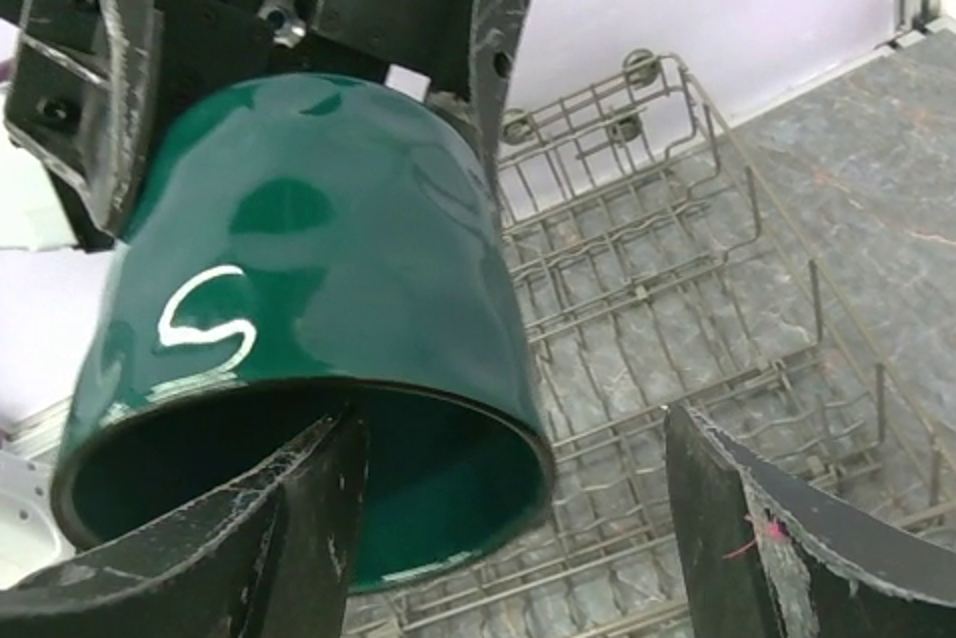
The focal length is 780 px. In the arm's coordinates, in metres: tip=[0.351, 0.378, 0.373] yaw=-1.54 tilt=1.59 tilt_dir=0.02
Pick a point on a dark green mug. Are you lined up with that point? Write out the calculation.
Dark green mug: pixel (311, 267)
Going straight down, the gripper lands at: (516, 426)
Offset right in the picture ≈ -0.019 m
Offset up in the picture ≈ 0.005 m
Picture right, in the arm's axes = (cos(yaw), sin(yaw)) = (cos(-1.54), sin(-1.54)) = (0.031, -1.000)
Picture up, in the arm's axes = (-sin(yaw), cos(yaw)) = (1.000, 0.031)
Move = offset right · picture right + offset up · picture up = -0.019 · (0.031, -1.000) + 0.005 · (1.000, 0.031) = (0.004, 0.019) m
New position = tip + move = (0.351, 0.378) + (0.004, 0.019) = (0.355, 0.397) m
Length of the move = √(0.004² + 0.019²) = 0.019 m
Lined up (within 0.02 m)? 0.019 < 0.02, so yes
